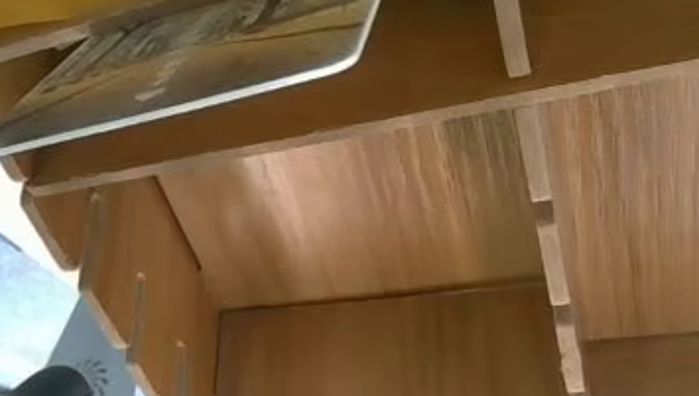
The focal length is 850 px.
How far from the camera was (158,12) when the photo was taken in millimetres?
135

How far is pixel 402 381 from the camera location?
0.214 meters

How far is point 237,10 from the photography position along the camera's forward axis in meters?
0.124

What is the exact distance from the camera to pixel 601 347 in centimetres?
23.2

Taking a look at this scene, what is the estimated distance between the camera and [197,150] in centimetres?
15.1

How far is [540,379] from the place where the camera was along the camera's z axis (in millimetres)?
206

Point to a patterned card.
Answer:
(193,58)

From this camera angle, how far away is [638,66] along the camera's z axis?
0.133 meters

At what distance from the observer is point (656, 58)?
0.133m
